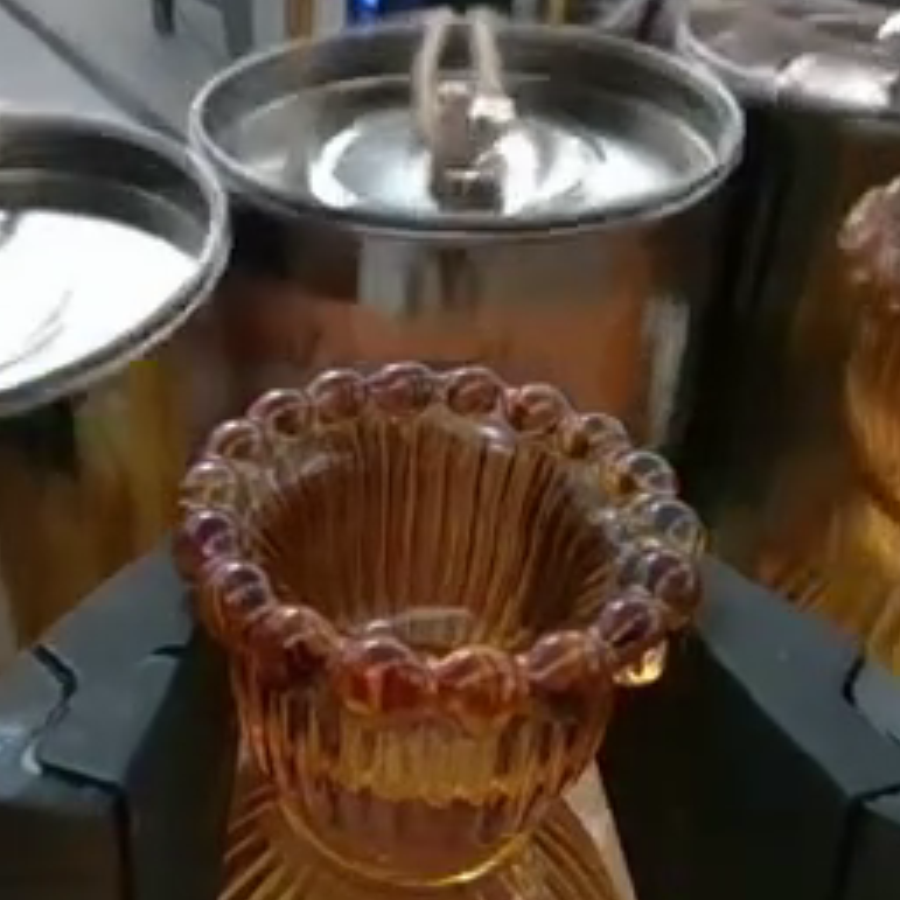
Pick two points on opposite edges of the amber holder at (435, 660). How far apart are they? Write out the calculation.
Real size ≈ 3.1 cm
Edges: (229, 684), (649, 684)
Size in the image = 649 - 229 = 420 px
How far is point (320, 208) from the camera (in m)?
0.138
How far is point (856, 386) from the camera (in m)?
0.134
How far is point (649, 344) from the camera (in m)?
0.144
